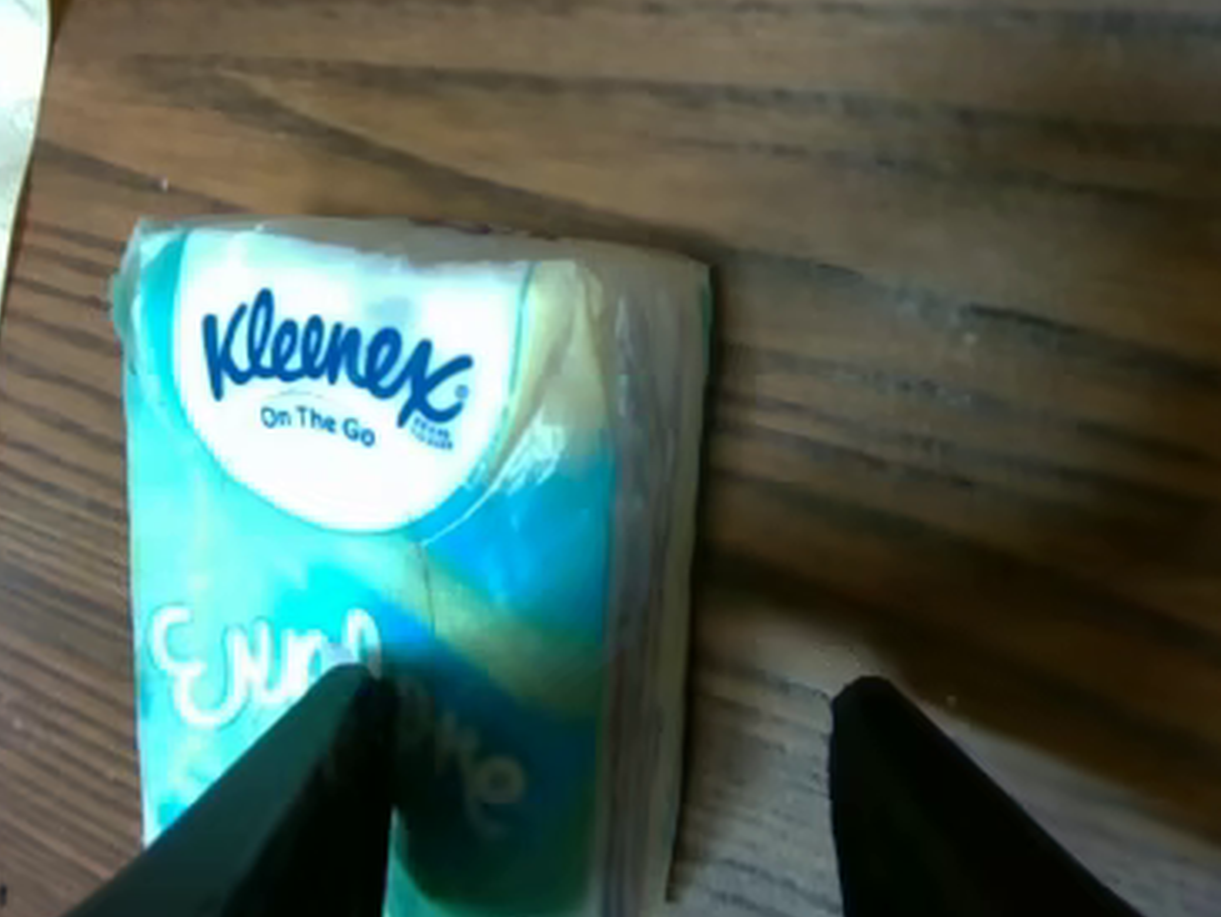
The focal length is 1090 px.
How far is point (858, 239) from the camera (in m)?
0.101
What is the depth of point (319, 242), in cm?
9.6
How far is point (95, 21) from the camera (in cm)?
13.4
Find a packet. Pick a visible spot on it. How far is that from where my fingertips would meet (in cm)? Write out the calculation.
Where the fingertips would meet: at (637, 728), depth ~ 9.5 cm
Packet: at (416, 386), depth ~ 8.7 cm
Forward = object depth - fingertip depth = 8.7 - 9.5 = -0.8 cm
Right of the fingertips ~ -1.8 cm
Down from the fingertips ~ -3.0 cm
Total distance = sqrt(forward**2 + right**2 + down**2) = sqrt((-0.8)**2 + (-1.8)**2 + (-3.0)**2) = 3.6 cm
